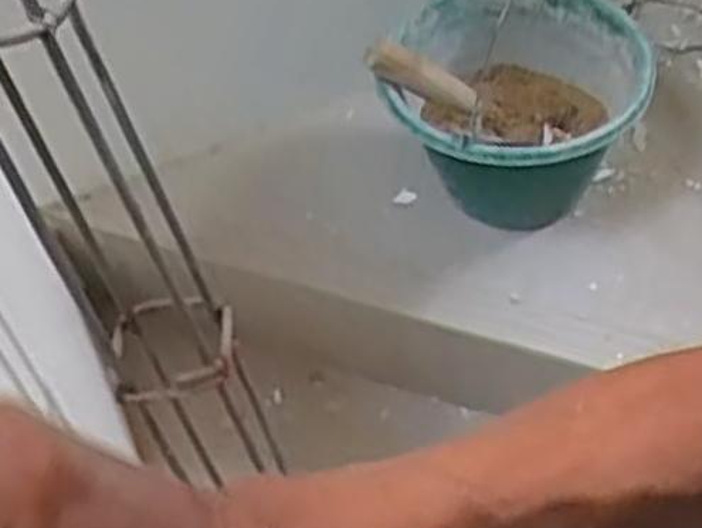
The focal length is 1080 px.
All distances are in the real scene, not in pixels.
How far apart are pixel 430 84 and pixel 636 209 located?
0.272 meters

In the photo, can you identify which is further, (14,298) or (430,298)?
(430,298)

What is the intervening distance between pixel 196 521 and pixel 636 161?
0.970m

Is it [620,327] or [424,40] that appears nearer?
[620,327]

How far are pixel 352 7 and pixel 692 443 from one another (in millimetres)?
1245

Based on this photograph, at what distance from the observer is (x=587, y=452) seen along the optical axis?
0.340 meters

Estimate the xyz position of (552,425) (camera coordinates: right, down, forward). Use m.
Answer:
(0.066, 0.053, 0.350)

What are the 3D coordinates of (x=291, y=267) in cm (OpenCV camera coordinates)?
(-6.0, 0.3, 113.3)

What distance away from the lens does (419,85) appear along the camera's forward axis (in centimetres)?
106.4

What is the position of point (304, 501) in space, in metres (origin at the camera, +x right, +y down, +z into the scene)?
(-0.013, 0.068, 0.314)

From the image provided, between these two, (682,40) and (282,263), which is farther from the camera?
(682,40)

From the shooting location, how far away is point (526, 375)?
3.633ft

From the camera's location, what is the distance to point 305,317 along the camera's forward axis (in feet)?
3.850

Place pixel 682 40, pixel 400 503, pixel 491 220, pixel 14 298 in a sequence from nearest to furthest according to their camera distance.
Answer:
pixel 400 503, pixel 14 298, pixel 491 220, pixel 682 40

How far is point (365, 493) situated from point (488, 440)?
0.049 m

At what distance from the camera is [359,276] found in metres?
1.123

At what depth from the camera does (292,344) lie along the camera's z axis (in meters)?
1.225

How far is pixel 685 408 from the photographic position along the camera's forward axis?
350 mm

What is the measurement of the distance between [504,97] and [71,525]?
3.081 ft

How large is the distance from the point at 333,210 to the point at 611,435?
85.2cm

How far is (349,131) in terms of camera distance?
4.069 feet

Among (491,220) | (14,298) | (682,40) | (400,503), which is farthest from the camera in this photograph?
(682,40)

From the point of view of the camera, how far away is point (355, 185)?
121.4cm
